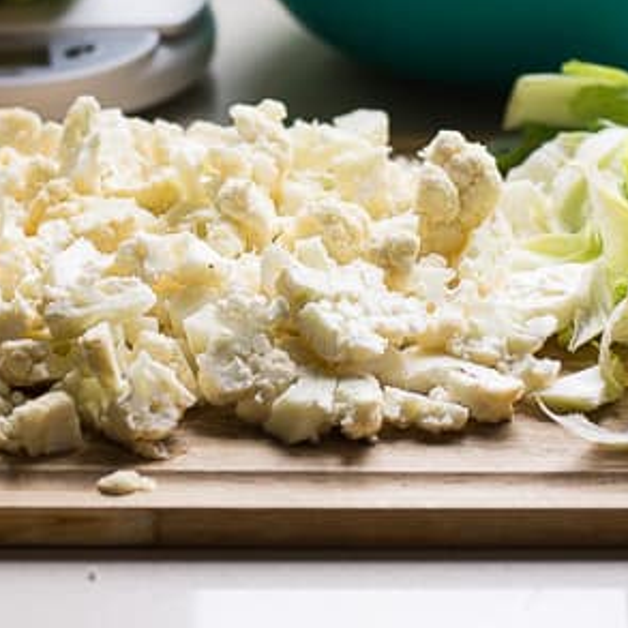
- the cauliflower floret at column 125, row 393 long side (cm): 5
- the white cauliflower piece at column 455, row 382 major axis length (cm): 5
- nearer the camera, the white cauliflower piece at column 455, row 382 or the scale display screen: white cauliflower piece
- the cauliflower floret at column 125, row 393 depth (from camera) (cm): 108
